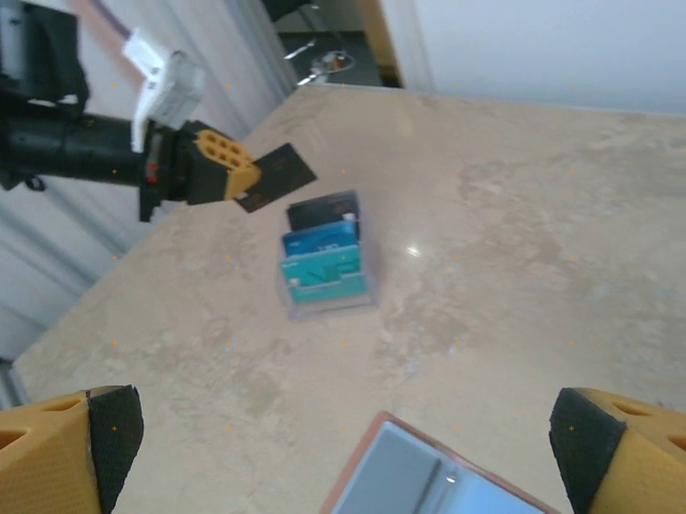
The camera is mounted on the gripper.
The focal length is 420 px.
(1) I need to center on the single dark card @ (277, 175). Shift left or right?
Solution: Left, that's it.
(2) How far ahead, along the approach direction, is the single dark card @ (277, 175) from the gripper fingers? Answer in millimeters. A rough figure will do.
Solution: 327mm forward.
